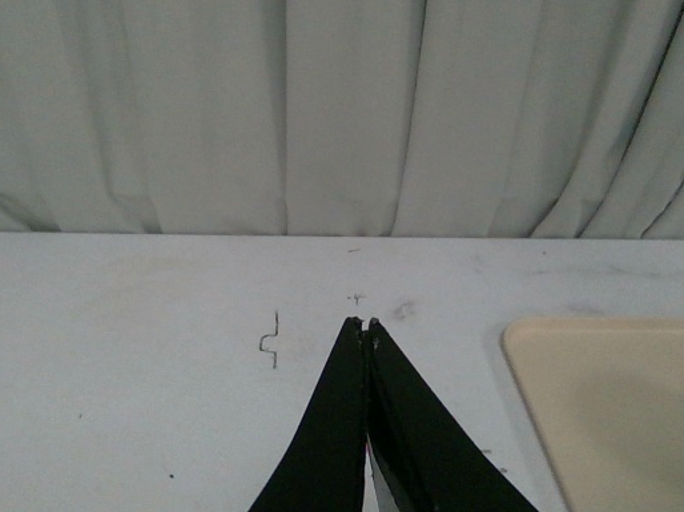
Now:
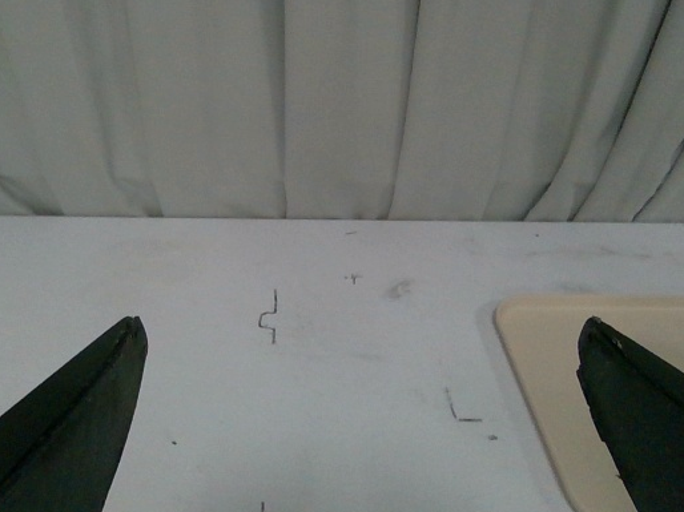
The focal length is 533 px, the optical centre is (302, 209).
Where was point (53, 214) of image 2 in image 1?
[50, 231]
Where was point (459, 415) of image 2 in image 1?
hidden
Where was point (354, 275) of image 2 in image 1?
[357, 295]
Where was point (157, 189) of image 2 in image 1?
[156, 205]
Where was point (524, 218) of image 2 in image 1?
[531, 235]
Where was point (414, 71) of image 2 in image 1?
[419, 86]
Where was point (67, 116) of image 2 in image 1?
[63, 132]
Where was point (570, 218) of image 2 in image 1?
[577, 235]
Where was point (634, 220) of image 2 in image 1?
[642, 237]
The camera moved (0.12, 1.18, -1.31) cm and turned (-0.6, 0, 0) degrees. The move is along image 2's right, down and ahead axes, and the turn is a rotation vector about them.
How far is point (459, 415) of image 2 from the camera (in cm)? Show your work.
In image 1: hidden, so can't triangulate
Depth by eye ≈ 39.0 cm
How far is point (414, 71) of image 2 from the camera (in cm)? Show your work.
In image 1: (419, 86)
Lens distortion: small
With the camera's turn undone = (419, 86) rotated by (0.6, 0, 0) degrees = (419, 80)
Parallax in y = 80 − 71 = 9 px, too small to triangulate
Depth by eye ≈ 49.8 cm
